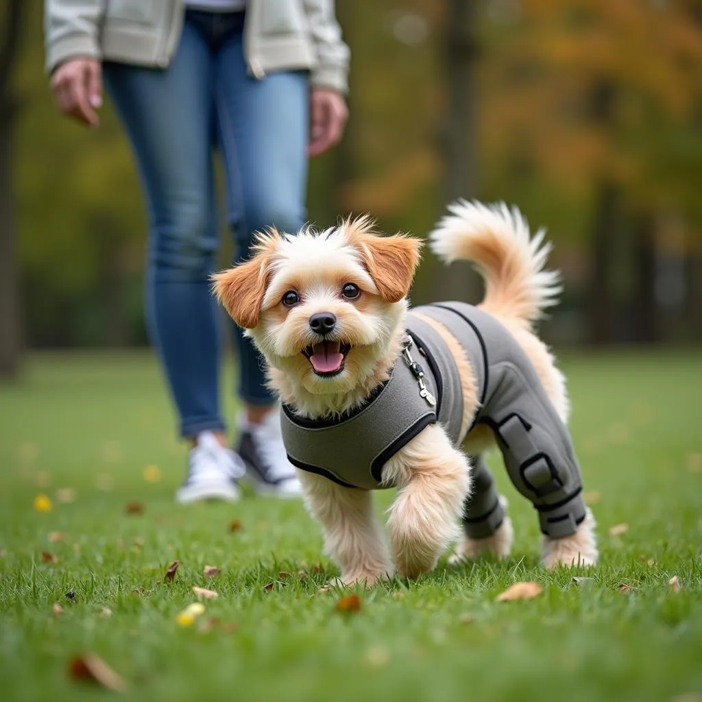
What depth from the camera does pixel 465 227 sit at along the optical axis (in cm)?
369

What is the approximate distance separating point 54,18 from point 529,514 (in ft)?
10.4

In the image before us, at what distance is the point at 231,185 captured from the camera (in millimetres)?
4664

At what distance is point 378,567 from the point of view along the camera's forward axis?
307cm

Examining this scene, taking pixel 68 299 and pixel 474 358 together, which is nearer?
pixel 474 358

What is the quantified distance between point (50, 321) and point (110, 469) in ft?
108

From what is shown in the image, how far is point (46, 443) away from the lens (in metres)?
8.55

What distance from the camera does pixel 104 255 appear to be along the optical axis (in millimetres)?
29938

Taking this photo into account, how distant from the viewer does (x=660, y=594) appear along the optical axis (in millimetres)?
2469

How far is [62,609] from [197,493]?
233 cm

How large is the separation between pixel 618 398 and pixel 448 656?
9932mm

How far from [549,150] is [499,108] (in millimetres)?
1454

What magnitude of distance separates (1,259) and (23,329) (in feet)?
60.2

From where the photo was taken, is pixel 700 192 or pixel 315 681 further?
pixel 700 192

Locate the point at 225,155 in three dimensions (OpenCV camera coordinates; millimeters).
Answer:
(-589, -918, 4676)

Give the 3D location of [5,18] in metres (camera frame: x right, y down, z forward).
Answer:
(-5.64, -5.44, 16.23)

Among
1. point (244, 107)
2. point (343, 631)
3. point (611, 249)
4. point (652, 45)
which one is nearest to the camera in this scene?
point (343, 631)

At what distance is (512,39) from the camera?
21422 mm

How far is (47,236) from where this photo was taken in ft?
85.5

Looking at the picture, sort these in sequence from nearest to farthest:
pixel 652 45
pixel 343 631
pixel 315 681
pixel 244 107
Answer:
1. pixel 315 681
2. pixel 343 631
3. pixel 244 107
4. pixel 652 45

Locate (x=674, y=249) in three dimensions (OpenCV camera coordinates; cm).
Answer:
(929, -292, 2848)

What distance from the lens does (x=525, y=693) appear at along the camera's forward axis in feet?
5.47

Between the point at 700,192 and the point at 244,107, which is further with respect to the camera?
the point at 700,192
